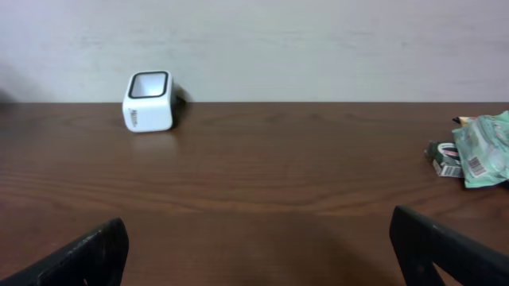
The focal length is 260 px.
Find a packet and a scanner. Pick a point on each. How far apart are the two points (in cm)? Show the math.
Packet: pixel (481, 147), depth ≈ 33.6 cm
Scanner: pixel (149, 101), depth ≈ 46.8 cm
Difference across the image ≈ 49.6 cm
Depth difference = 46.8 - 33.6 = 13.2 cm
Distance = √(difference across the image² + depth difference²) = √(49.6² + 13.2²) = 51.3 cm
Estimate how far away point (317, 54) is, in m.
0.543
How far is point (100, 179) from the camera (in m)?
0.385
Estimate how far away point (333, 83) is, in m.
0.578
